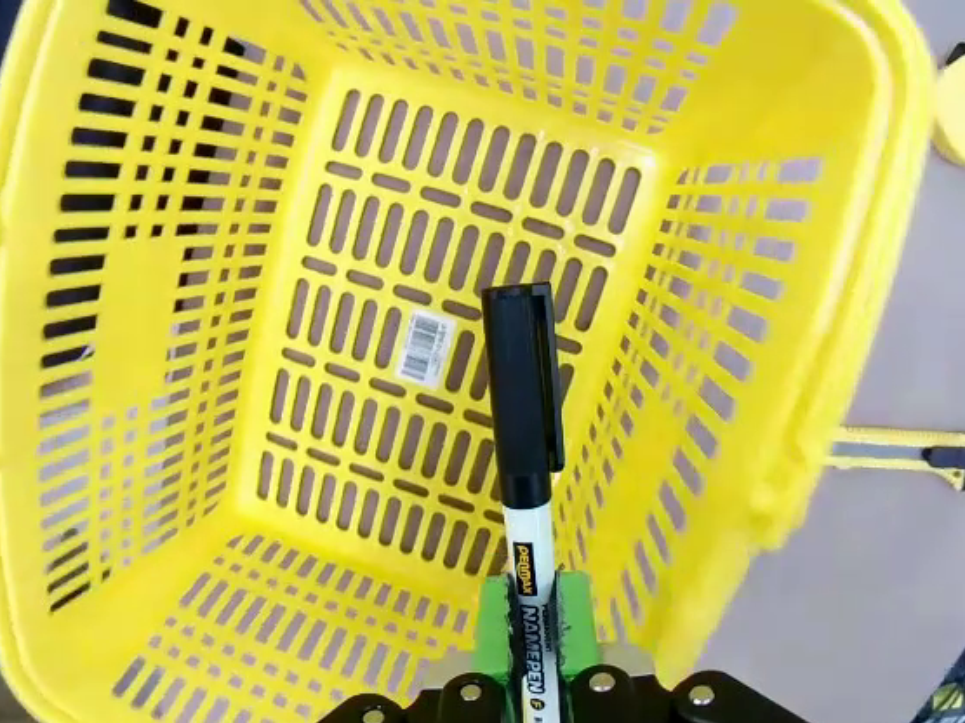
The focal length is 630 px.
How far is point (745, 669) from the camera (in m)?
0.382
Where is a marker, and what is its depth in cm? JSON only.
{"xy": [524, 381], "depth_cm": 13.1}
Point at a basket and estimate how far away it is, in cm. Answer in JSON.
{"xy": [246, 216], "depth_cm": 28.4}
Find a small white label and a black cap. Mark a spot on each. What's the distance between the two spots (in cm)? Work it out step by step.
Small white label: pixel (432, 331), depth ≈ 32.9 cm
Black cap: pixel (520, 339), depth ≈ 12.8 cm
Gap in the image plane ≈ 5.0 cm
Depth gap = 32.9 − 12.8 = 20.1 cm
Straight-line distance = √(gap in the image plane² + depth gap²) = √(5.0² + 20.1²) = 20.7 cm
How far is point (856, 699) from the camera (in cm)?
38.2
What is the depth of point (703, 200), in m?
0.234
